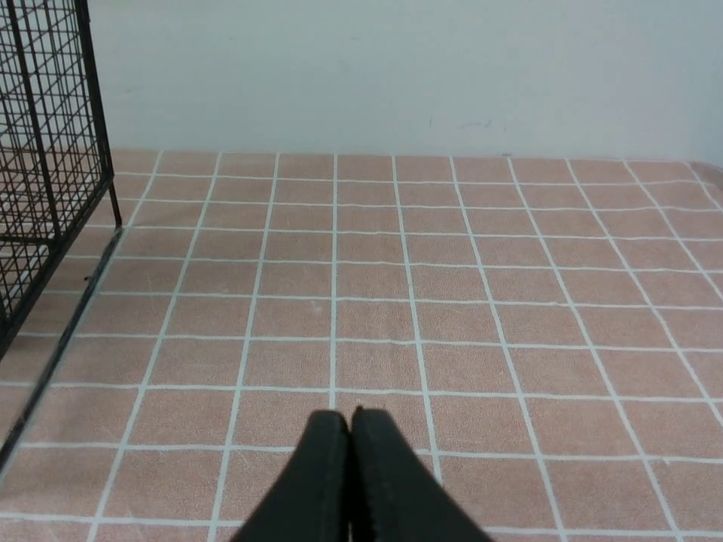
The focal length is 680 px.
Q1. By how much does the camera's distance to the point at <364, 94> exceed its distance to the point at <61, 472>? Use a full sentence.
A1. The extra depth of the point at <364, 94> over the point at <61, 472> is 25.3 cm.

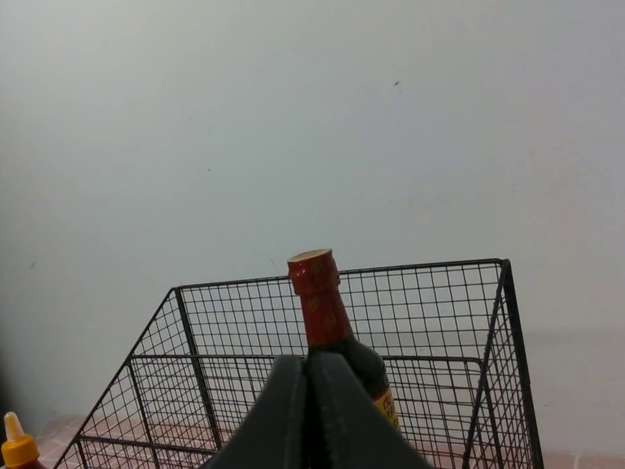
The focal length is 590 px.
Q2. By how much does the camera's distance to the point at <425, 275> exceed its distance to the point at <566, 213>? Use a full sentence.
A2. The extra depth of the point at <425, 275> over the point at <566, 213> is 8.5 cm.

